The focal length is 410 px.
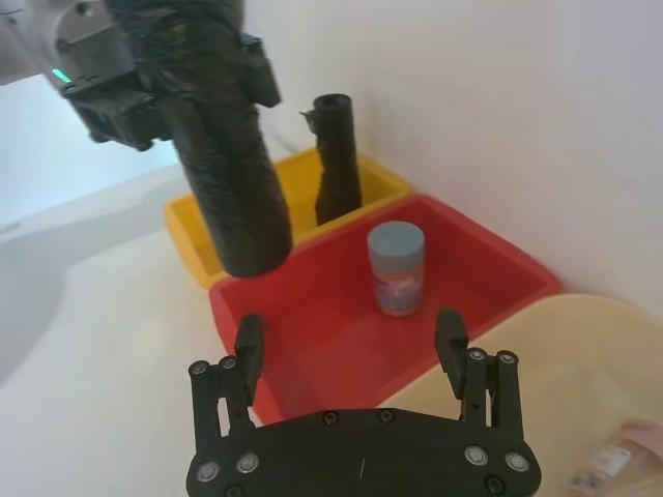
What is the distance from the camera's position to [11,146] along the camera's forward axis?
1.969ft

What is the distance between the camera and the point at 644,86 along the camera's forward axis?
22.1 cm

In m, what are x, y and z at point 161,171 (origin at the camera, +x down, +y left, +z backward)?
(-0.132, 0.295, -0.695)

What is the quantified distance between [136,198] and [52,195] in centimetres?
14.9

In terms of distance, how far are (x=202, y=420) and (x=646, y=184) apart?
27.1 cm

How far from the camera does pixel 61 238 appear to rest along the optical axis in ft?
1.919

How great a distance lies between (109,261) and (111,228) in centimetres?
8.0

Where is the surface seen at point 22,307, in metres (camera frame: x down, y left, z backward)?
(0.071, 0.376, -0.487)

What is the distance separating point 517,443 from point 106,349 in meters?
0.427

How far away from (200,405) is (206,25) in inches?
5.14

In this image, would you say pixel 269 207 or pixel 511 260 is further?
pixel 511 260

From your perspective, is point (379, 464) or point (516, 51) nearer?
point (379, 464)

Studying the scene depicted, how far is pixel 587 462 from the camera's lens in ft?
0.877

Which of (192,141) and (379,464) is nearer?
(379,464)

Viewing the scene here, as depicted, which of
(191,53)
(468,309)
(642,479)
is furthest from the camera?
(468,309)

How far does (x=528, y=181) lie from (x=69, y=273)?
0.542 meters

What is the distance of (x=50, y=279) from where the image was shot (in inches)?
20.42

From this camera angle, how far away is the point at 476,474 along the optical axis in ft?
0.309

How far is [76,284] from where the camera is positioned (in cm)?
50.4

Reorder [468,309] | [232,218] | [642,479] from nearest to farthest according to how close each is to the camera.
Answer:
[232,218]
[642,479]
[468,309]

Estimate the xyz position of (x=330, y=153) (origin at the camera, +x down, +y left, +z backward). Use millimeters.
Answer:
(-100, 3, -431)

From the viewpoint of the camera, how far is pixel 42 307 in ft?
1.582

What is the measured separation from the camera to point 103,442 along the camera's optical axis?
345 mm
